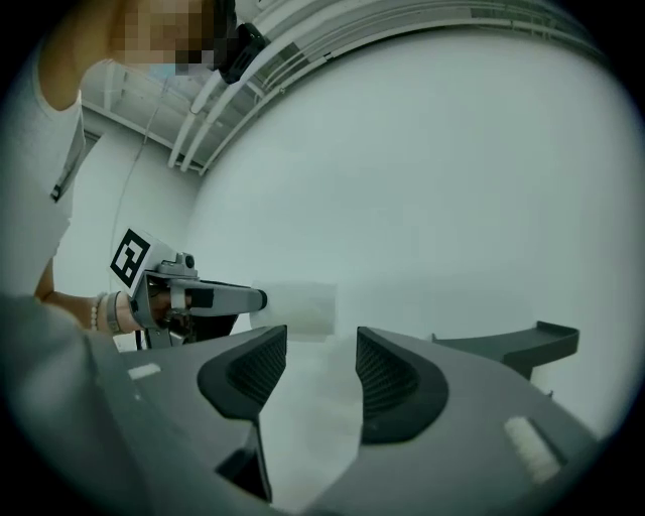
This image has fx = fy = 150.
Query: What is the depth value of the point at <390, 346>, in millimetres?
Result: 61 mm
Query: How far apart are the point at <415, 290> and the point at <390, 276> in real space, point to point, in millimetres?
Result: 42 mm
Query: i need the depth for the point at <348, 219>
(in millimetres)
Result: 280 mm
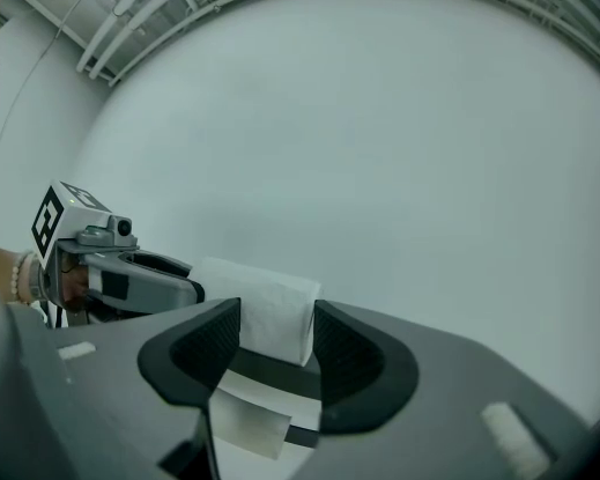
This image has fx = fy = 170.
Query: What is the depth value of the roll at pixel <269, 314>, in millimetres?
Result: 121 mm
Query: How far apart are the point at <164, 117> and the roll at pixel <269, 314> in real space, point to point, in millimetres?
Result: 548 mm
Query: i need the depth for the point at <410, 303>
(in millimetres)
Result: 169 mm
